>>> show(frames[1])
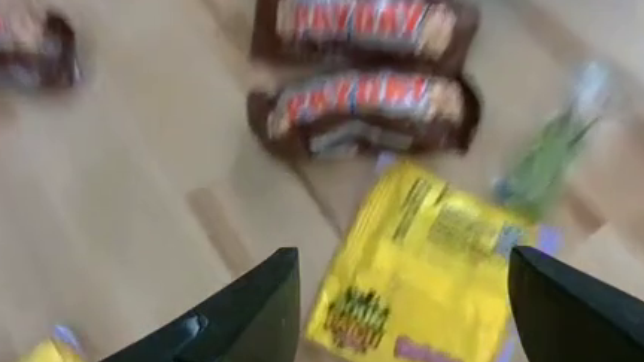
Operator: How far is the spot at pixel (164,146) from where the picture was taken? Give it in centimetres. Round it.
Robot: The spot at pixel (164,146) sits about 22 centimeters away.
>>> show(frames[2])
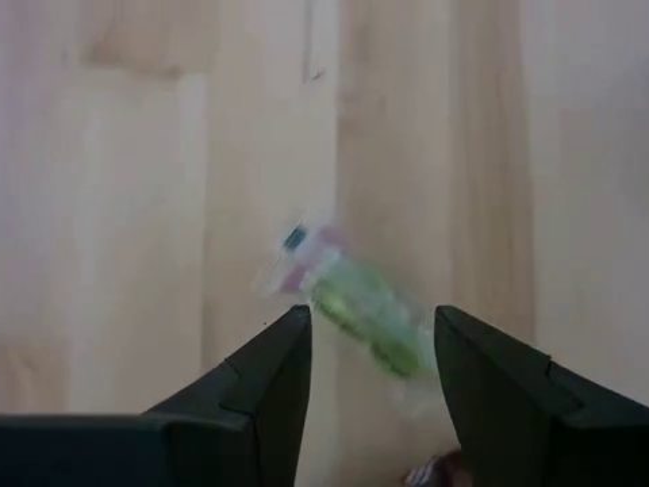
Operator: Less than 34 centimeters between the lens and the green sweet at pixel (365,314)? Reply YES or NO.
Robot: YES.
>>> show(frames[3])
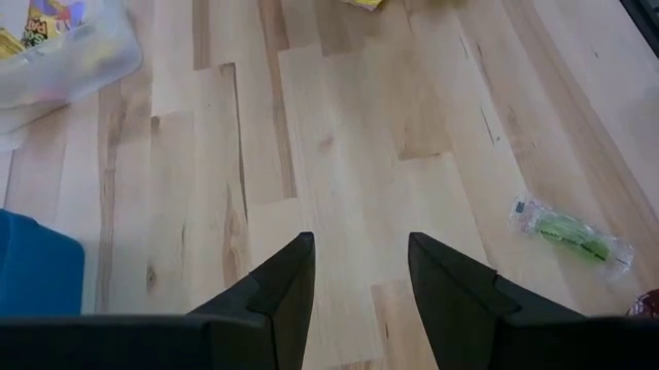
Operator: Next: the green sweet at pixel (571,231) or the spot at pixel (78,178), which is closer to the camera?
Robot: The green sweet at pixel (571,231) is in front.
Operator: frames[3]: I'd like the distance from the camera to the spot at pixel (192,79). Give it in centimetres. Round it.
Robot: Roughly 33 centimeters from the viewpoint.
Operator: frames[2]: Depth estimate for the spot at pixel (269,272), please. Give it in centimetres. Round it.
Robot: 15 centimeters or so.
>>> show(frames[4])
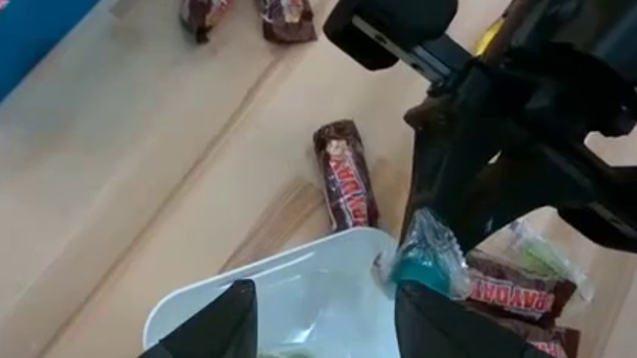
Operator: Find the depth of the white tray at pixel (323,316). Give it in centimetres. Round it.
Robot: It's 31 centimeters away.
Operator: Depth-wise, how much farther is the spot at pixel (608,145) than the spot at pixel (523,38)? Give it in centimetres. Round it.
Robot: That's about 21 centimeters.
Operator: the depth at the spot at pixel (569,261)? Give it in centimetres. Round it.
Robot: About 37 centimeters from the camera.
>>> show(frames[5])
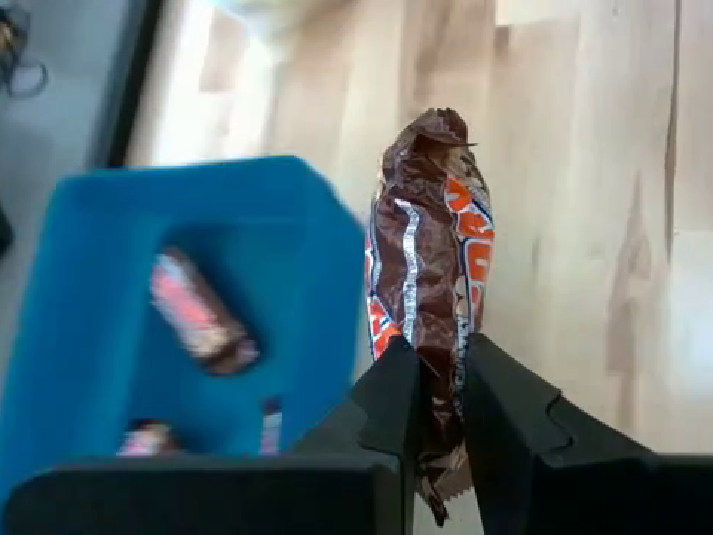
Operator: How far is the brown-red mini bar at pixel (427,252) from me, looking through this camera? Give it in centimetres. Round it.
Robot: Around 10 centimeters.
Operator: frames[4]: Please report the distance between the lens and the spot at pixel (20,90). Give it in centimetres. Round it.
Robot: Estimated at 32 centimeters.
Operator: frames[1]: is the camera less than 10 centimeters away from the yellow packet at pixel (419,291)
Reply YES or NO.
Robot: NO.
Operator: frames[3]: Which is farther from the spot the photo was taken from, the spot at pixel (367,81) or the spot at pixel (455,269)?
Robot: The spot at pixel (367,81), I'd say.
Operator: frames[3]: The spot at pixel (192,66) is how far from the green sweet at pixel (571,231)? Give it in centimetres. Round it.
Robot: roughly 36 centimeters
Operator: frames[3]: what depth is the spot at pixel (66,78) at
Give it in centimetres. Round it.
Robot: Its depth is about 32 centimeters.
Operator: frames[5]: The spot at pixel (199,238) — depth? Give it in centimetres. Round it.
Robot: I'd say 32 centimeters.
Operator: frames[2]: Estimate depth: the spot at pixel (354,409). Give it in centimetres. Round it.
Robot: Close to 15 centimeters.
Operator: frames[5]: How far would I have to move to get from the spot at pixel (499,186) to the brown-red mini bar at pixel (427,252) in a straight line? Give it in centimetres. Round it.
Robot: It comes to 15 centimeters.
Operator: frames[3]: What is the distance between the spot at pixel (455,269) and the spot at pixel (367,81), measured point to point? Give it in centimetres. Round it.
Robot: It comes to 25 centimeters.
